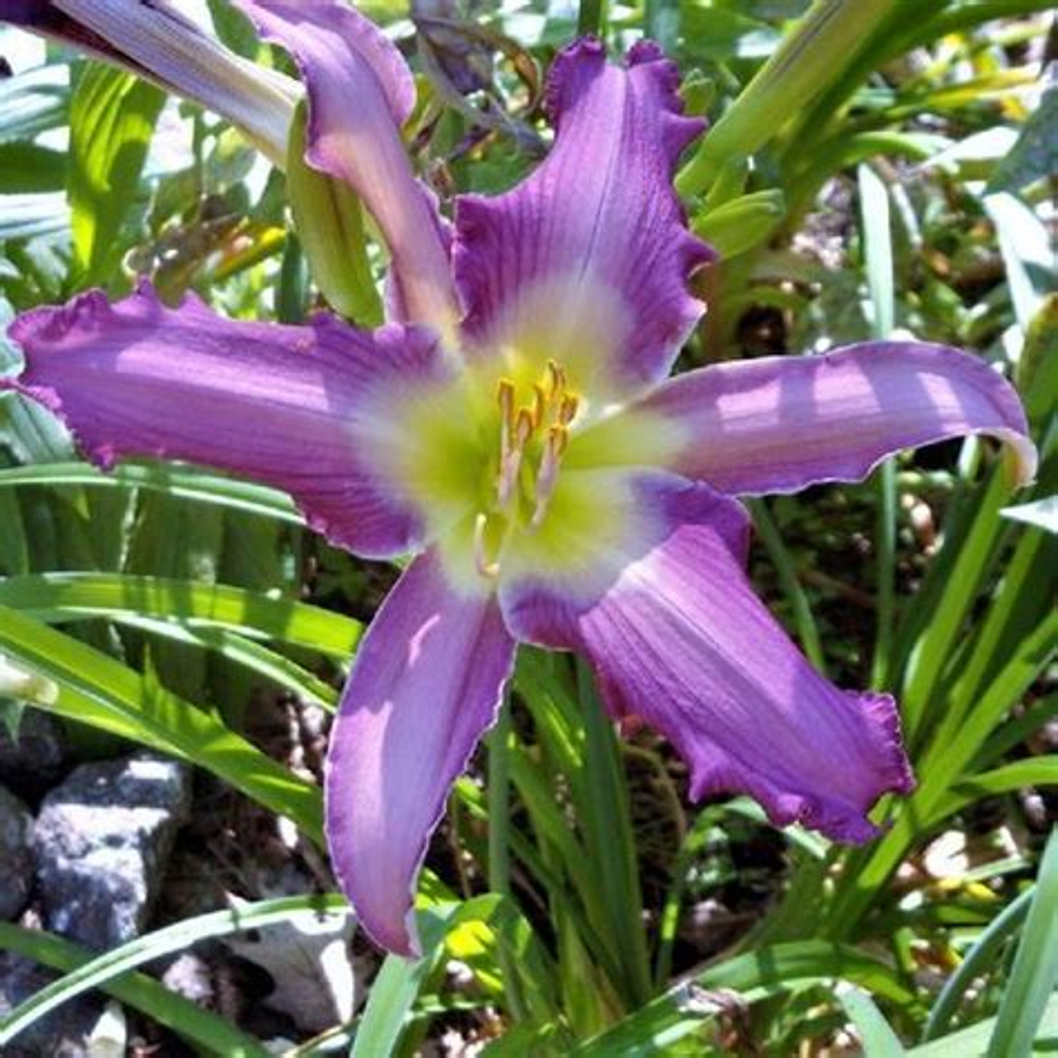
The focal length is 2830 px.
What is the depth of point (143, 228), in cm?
71.1
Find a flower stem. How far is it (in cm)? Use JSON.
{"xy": [503, 842], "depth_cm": 58.6}
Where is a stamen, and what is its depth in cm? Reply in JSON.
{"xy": [547, 474], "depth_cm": 52.0}
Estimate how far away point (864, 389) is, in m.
0.519
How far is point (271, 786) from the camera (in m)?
0.600
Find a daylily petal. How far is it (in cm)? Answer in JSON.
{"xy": [719, 672], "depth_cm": 50.3}
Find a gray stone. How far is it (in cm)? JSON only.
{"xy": [108, 847], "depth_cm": 70.7}
